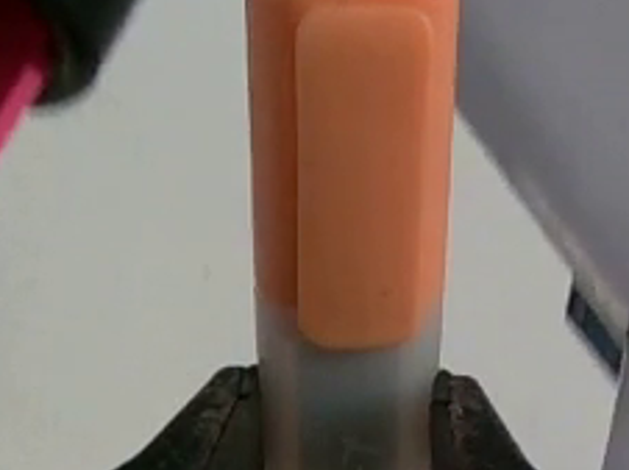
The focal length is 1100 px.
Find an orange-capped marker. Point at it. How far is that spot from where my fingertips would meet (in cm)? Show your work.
Where the fingertips would meet: at (348, 397), depth ≈ 14.9 cm
Orange-capped marker: at (349, 20), depth ≈ 11.4 cm
Ahead = object depth - fingertip depth = 11.4 - 14.9 = -3.5 cm
Right of the fingertips ≈ 0.1 cm
Down from the fingertips ≈ -4.3 cm
Distance = √(ahead² + right² + down²) = √((-3.5)² + 0.1² + (-4.3)²) = 5.5 cm
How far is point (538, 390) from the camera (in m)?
0.790
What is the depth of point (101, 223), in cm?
47.2
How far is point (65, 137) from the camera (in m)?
0.459
